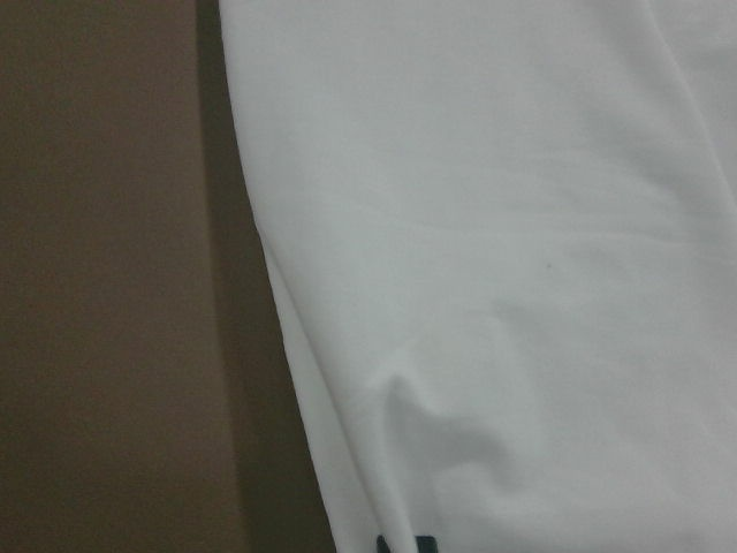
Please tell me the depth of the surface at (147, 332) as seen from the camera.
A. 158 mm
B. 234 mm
A
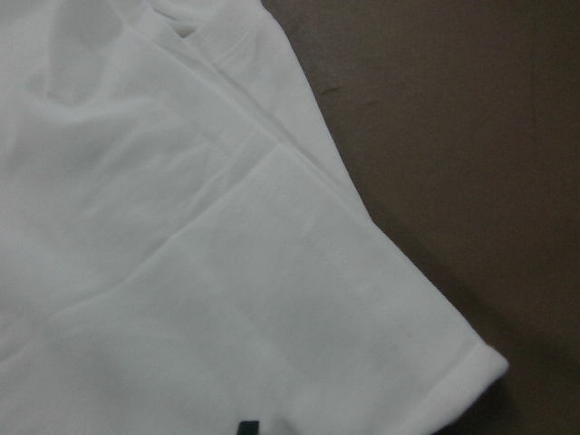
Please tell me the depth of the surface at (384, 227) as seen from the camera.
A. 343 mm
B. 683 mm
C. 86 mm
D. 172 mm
D
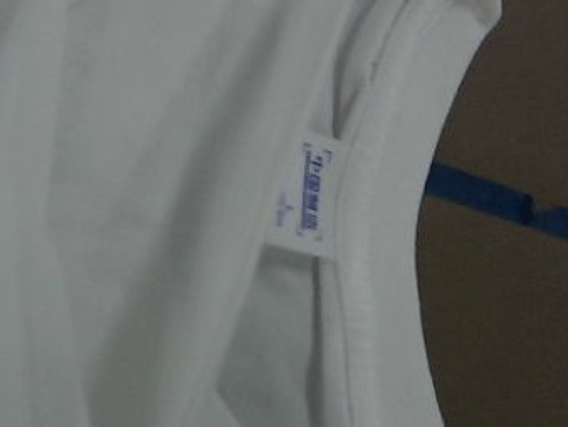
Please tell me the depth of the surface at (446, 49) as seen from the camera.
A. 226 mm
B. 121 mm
A
